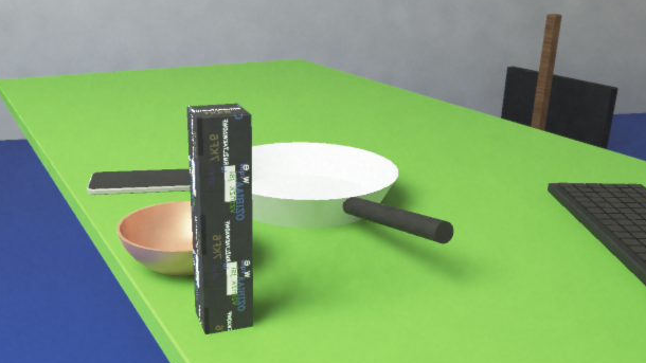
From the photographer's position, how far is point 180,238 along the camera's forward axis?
29.00 inches

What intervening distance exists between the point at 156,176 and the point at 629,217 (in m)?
0.615

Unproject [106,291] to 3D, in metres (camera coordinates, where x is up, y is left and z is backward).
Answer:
(-0.359, 0.707, -2.162)

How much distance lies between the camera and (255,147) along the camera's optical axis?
961 millimetres

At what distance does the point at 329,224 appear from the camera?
0.802 meters

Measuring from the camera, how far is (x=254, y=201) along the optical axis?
30.98 inches

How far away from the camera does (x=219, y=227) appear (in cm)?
54.3

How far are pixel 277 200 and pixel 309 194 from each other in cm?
13.5

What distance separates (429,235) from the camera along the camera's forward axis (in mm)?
638

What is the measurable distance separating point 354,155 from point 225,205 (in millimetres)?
446

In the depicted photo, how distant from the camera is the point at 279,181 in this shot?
946mm

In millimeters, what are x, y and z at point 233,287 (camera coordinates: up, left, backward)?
(-90, 76, -566)

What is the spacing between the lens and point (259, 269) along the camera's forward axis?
0.693 m

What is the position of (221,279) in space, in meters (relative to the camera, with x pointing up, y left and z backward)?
(-0.083, 0.085, -0.559)

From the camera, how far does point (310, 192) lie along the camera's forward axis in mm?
909

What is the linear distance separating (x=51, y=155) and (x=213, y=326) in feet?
1.986

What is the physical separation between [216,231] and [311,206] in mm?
241
